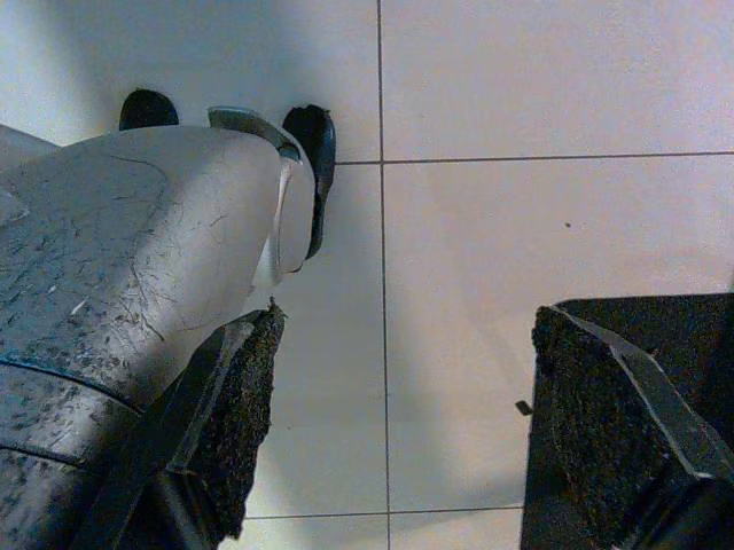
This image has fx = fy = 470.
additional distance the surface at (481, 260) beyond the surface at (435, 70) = 0.09 meters.
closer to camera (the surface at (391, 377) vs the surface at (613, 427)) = The surface at (613, 427).
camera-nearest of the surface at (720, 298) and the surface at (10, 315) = The surface at (10, 315).
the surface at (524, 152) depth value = 0.62 meters.
